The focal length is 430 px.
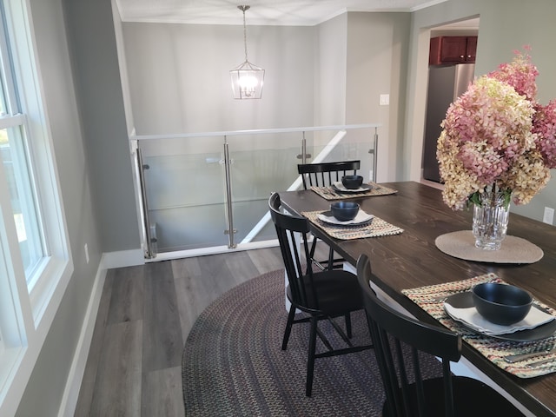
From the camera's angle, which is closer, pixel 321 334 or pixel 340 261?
pixel 321 334

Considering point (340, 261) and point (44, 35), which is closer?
point (44, 35)

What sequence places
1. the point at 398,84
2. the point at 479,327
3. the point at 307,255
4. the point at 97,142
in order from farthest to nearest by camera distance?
the point at 398,84
the point at 97,142
the point at 307,255
the point at 479,327

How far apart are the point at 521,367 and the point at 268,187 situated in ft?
10.7

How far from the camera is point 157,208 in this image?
3.72 meters

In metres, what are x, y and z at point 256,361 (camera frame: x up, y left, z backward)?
(-0.81, 0.11, -2.26)

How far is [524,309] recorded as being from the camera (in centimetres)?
100

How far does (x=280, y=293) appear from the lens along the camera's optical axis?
119 inches

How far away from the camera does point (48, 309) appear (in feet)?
5.57

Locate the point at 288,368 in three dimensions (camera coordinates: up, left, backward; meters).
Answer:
(-0.83, -0.06, -2.20)

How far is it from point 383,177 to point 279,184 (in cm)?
181

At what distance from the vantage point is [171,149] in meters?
5.77

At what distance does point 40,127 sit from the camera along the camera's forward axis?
2027 mm

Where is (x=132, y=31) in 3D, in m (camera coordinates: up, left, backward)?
(2.18, 1.80, -5.27)

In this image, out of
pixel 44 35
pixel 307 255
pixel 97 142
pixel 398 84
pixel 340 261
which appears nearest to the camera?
pixel 307 255

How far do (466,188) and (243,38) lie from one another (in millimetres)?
4888

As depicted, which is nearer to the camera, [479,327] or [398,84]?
[479,327]

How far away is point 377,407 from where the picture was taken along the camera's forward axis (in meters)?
1.91

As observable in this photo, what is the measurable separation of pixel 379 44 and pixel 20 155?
13.6 ft

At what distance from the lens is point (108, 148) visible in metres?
3.38

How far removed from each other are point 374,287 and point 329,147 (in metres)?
1.90

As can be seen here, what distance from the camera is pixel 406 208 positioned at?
7.16 ft

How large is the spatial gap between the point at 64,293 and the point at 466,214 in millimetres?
1970
